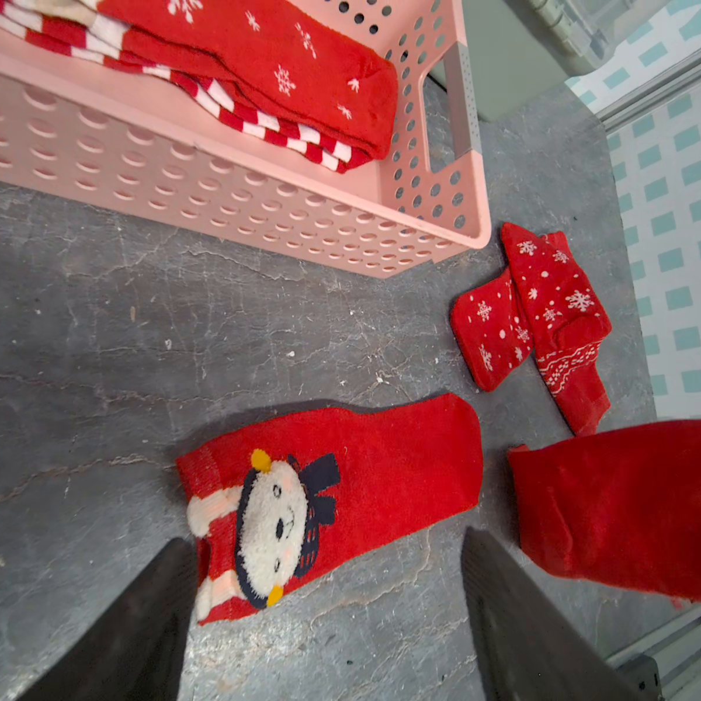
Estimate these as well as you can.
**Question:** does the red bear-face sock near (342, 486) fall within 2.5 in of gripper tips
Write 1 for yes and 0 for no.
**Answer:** 0

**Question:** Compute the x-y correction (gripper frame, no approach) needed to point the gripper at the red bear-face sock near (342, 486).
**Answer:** 0.4 in to the right, then 3.5 in down

